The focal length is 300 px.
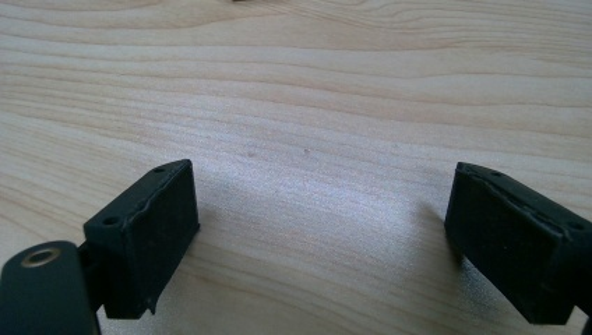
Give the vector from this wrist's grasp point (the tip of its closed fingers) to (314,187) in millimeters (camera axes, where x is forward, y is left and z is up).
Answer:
(-7, 2, -1)

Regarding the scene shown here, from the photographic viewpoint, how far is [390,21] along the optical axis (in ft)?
0.475

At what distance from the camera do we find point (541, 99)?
0.124 m

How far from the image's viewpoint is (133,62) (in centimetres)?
13.3

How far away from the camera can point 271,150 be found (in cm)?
11.3

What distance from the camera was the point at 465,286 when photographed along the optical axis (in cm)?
9.1

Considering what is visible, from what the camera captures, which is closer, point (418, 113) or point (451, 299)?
point (451, 299)

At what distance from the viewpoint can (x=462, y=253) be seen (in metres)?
0.088

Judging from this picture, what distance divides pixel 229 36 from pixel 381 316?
0.422 ft

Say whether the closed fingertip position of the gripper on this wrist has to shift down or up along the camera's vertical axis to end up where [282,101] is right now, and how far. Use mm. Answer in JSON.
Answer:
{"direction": "up", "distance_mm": 33}

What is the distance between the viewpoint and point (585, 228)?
0.058 meters

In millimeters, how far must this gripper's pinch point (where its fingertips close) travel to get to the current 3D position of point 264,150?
24

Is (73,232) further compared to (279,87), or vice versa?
(279,87)

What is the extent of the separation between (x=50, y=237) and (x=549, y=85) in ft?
0.647

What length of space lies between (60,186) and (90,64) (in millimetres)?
59

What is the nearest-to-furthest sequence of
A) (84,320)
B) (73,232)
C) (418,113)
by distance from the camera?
(84,320), (73,232), (418,113)

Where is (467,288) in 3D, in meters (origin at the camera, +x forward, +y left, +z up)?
(0.091, -0.052, -0.037)

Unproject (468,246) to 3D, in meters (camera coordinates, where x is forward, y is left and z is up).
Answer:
(0.080, -0.046, -0.021)

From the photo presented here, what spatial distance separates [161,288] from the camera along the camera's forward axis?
0.069 m

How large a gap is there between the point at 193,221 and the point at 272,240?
0.083 ft

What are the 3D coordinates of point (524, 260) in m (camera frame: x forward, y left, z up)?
(0.063, -0.048, -0.020)

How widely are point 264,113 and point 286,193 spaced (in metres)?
0.035

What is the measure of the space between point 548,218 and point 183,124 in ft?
0.372

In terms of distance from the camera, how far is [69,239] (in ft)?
0.320

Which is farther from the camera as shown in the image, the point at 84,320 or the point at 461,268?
the point at 461,268

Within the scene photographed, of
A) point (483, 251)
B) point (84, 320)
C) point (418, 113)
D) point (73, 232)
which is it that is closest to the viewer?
point (84, 320)

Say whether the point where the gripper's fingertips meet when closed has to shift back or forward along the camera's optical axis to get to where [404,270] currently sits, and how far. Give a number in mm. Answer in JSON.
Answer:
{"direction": "back", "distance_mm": 19}
